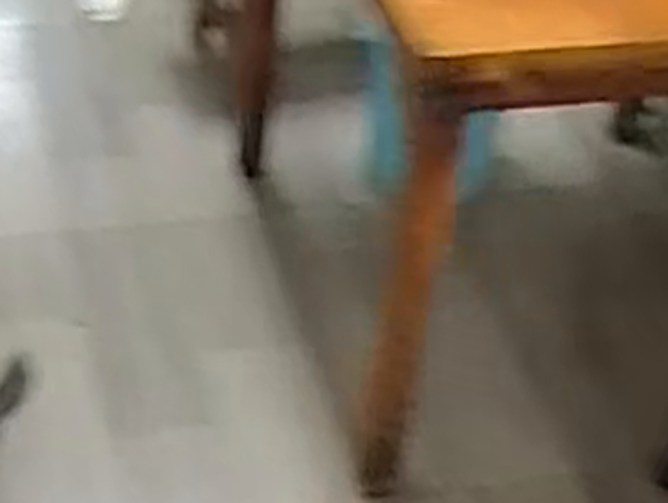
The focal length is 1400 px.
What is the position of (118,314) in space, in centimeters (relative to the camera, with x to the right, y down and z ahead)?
(-31.0, 9.1, 201.2)

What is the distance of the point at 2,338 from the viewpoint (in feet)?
6.319

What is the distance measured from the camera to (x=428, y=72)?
4.672 feet

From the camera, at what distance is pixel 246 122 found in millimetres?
2405

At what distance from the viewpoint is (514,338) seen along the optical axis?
1933mm

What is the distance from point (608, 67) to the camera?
4.580ft

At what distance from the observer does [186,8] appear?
2647 mm

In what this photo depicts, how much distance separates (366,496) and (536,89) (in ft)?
2.025

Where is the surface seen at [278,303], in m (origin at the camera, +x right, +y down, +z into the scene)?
(-0.082, 0.077, 2.048)

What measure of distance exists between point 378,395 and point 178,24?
3.309ft

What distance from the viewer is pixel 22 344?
6.383ft

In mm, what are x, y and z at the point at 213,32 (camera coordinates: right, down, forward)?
(-230, -418, 2698)

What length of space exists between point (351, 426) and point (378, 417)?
0.044m

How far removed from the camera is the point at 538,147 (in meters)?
2.595

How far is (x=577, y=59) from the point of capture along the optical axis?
1.428 meters

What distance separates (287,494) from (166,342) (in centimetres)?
33.0

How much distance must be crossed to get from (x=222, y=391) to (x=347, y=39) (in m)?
0.732
